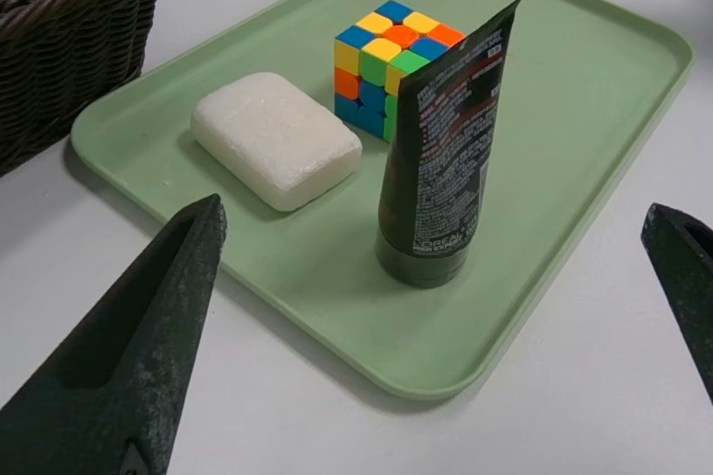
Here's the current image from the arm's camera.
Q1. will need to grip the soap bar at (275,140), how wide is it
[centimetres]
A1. 8.6 centimetres or so.

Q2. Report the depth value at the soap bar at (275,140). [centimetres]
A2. It's roughly 30.0 centimetres from the lens.

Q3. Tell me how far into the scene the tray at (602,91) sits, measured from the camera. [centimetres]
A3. Its depth is about 40.0 centimetres.

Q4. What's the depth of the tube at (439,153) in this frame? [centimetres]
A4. Estimated at 21.6 centimetres.

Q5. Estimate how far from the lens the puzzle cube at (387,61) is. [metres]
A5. Roughly 0.304 metres.

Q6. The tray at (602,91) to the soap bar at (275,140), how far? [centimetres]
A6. My estimate is 24.1 centimetres.

